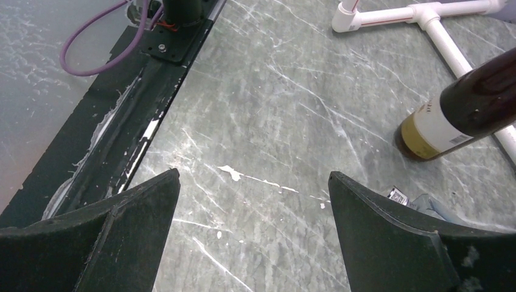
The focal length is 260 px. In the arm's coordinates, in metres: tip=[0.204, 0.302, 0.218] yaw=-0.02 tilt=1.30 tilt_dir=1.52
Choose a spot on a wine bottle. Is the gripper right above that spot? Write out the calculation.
Wine bottle: pixel (471, 111)
Spot straight below the gripper: (240, 227)
Offset right in the picture ~ 0.243 m
Offset up in the picture ~ 0.109 m
Picture right, in the arm's axes = (cos(yaw), sin(yaw)) = (cos(-0.02), sin(-0.02)) = (1.000, -0.020)
Picture up, in the arm's axes = (-sin(yaw), cos(yaw)) = (0.020, 1.000)
Move = offset right * picture right + offset up * picture up = 0.243 * (1.000, -0.020) + 0.109 * (0.020, 1.000) = (0.245, 0.104) m
New position = tip + move = (0.204, 0.302) + (0.245, 0.104) = (0.449, 0.406) m
Length of the move = sqrt(0.245**2 + 0.104**2) = 0.266 m
Lined up (within 0.02 m)? 0.266 >= 0.02, so no
